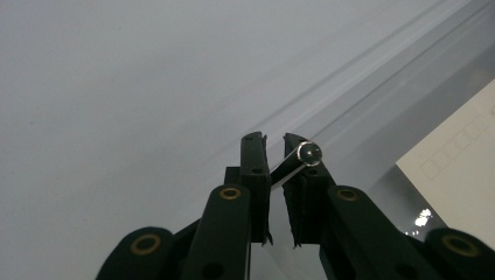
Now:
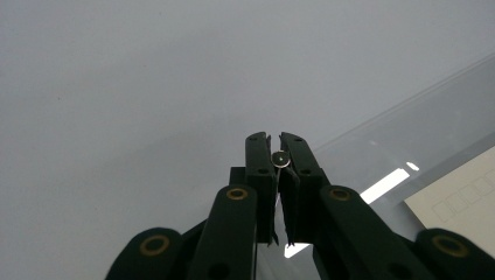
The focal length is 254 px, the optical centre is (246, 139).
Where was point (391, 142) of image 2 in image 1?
[373, 112]
